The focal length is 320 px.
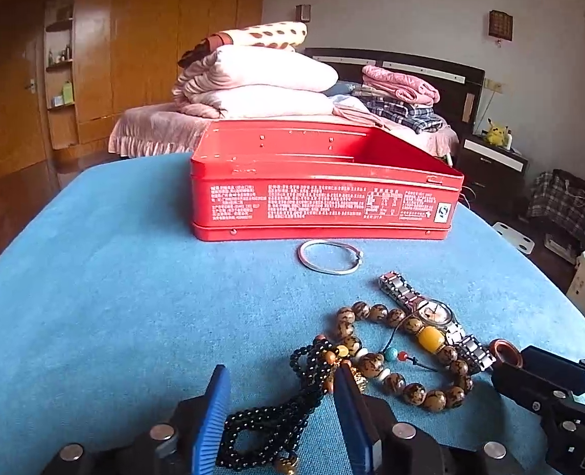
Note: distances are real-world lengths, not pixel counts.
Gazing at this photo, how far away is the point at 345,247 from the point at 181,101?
143.6 cm

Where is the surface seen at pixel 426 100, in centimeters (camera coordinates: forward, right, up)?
(167.9, 81.3, 87.2)

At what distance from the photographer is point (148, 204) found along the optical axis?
0.323m

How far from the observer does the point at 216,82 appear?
1146 mm

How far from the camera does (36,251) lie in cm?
23.3

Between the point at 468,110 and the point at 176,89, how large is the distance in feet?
6.994

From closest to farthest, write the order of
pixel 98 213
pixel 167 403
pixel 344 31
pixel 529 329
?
pixel 167 403 → pixel 529 329 → pixel 98 213 → pixel 344 31

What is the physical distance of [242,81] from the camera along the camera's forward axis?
3.775ft

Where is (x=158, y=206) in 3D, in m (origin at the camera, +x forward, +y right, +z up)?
(0.317, -0.143, 0.038)

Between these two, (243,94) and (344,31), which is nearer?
(243,94)

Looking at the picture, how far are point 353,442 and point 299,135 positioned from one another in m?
0.431

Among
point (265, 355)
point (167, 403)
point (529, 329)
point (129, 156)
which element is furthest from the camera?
point (129, 156)

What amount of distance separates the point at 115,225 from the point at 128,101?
3.386 m

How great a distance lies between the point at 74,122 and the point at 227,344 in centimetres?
365.0

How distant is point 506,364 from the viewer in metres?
0.135

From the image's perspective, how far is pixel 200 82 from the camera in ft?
3.971

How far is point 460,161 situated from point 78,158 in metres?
3.551

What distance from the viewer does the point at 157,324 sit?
0.171 metres

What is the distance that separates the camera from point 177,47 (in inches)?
115.92

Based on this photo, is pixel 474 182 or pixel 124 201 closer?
pixel 124 201

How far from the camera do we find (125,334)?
0.161 metres

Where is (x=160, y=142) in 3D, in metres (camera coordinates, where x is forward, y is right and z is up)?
(1.442, -0.650, 0.503)

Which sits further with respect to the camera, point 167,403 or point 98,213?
point 98,213
